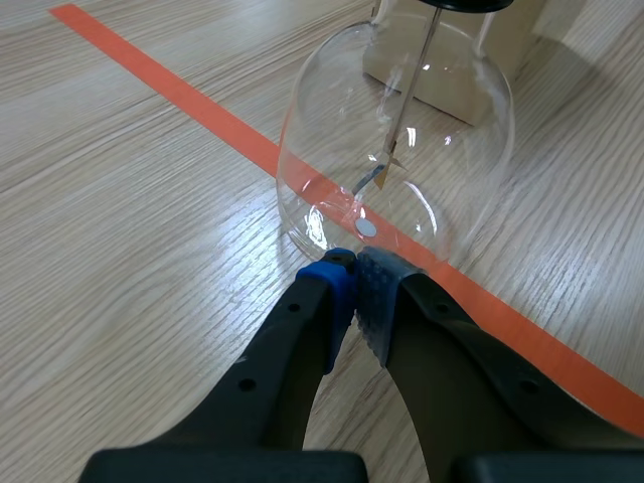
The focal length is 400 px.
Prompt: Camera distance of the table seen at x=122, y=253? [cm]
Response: 18.3 cm

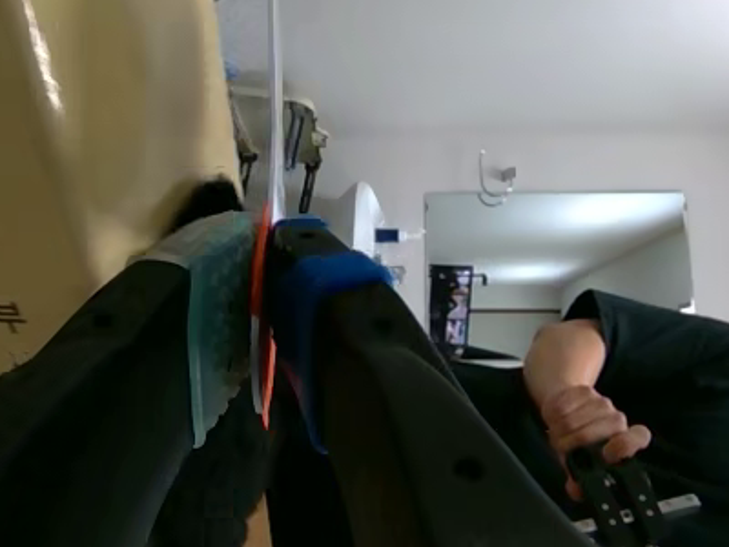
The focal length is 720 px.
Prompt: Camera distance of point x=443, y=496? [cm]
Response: 6.5 cm

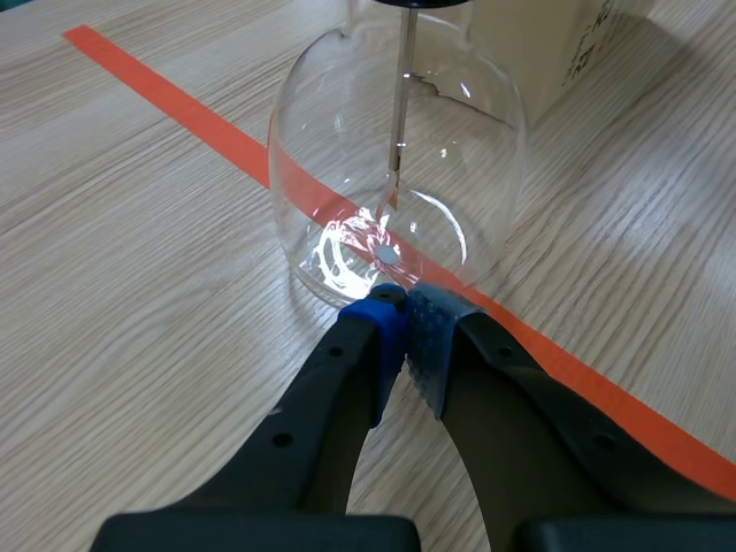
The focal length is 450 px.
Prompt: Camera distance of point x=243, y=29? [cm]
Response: 31.7 cm

